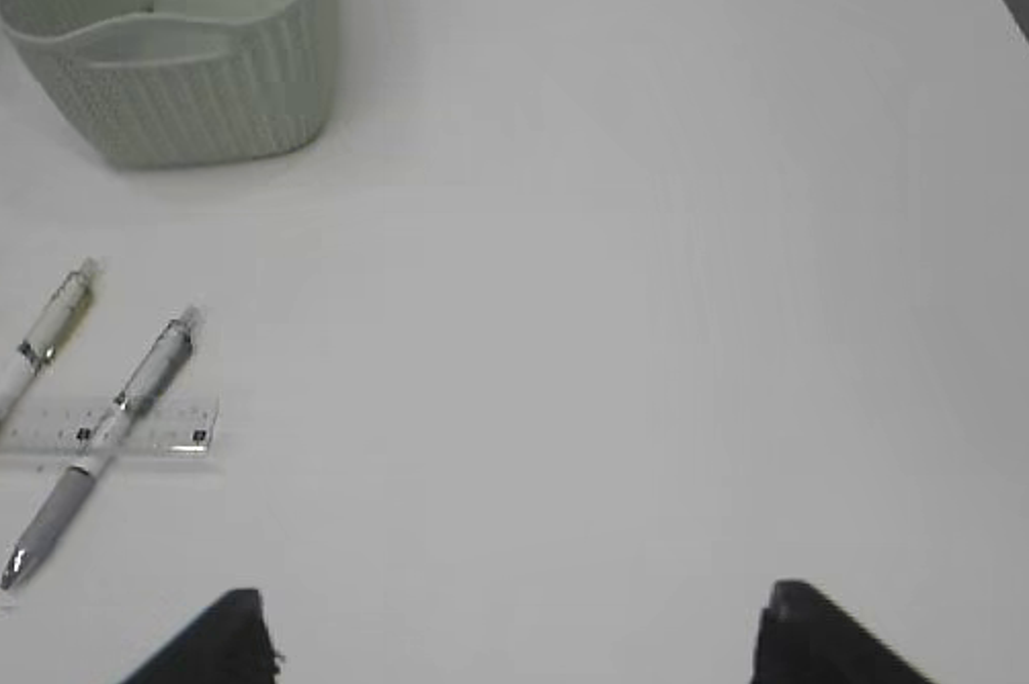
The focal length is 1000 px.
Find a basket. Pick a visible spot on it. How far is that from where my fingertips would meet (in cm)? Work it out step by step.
Where the fingertips would meet: pixel (508, 614), depth ≈ 12.1 cm
Basket: pixel (177, 44), depth ≈ 46.8 cm
Ahead = object depth − fingertip depth = 46.8 − 12.1 = 34.7 cm
Right of the fingertips ≈ -15.6 cm
Down from the fingertips ≈ -19.2 cm
Straight-line distance = √(ahead² + right² + down²) = √(34.7² + (-15.6)² + (-19.2)²) = 42.6 cm
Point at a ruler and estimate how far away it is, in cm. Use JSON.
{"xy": [46, 433], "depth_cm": 43.3}
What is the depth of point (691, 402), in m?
0.44
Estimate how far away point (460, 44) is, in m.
0.58
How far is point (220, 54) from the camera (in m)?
0.46
